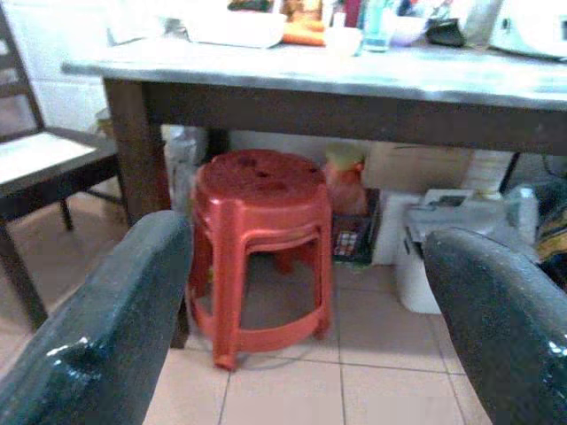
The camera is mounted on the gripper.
please estimate depth for point (240, 409)
0.83 metres
At what distance from the camera does point (258, 380) appear?
0.89 metres
If I'm looking through this camera, how far away is point (159, 73)?
0.51 metres
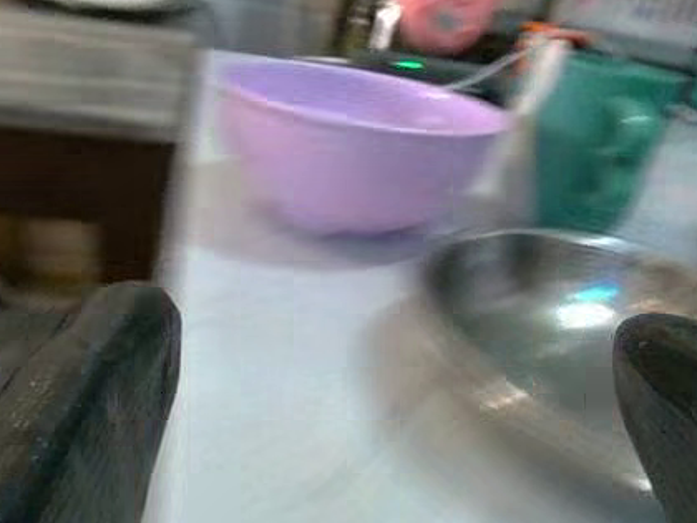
please estimate depth for point (331, 72)
0.38 metres
At what distance from the camera does point (334, 314) appear?
0.25 metres
If I'm looking through this camera, how far away is point (443, 492)?
0.18 metres
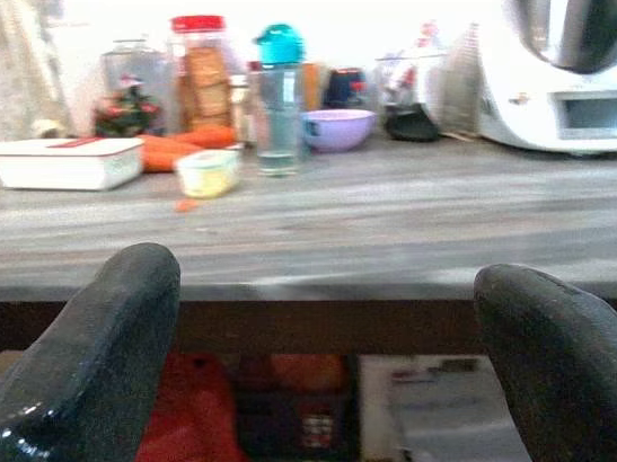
please estimate depth for point (424, 134)
0.84 metres
At what distance from the camera does point (338, 100) appear?
0.88 metres
If I'm looking through this camera, how far away is point (404, 188)?
0.55 metres
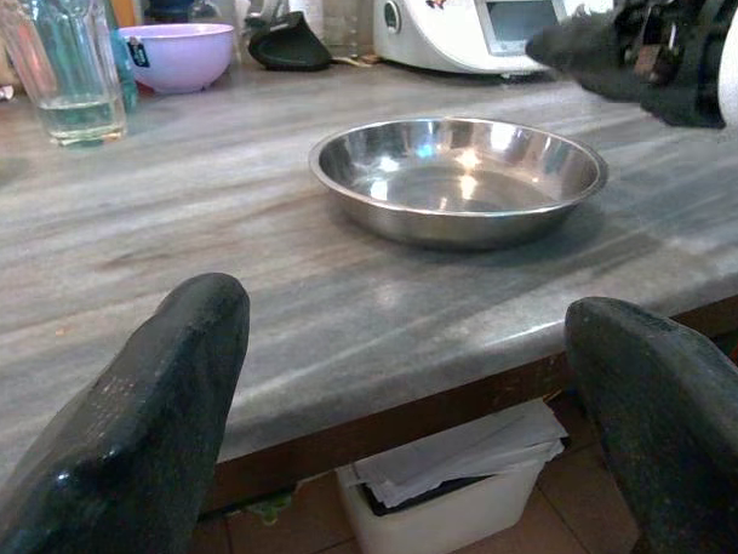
please estimate depth for point (259, 429)
0.15 metres
At what distance from the camera does point (170, 447) appear?
0.06 metres
If I'm looking through this camera, how far away is point (645, 435)?
0.07 metres
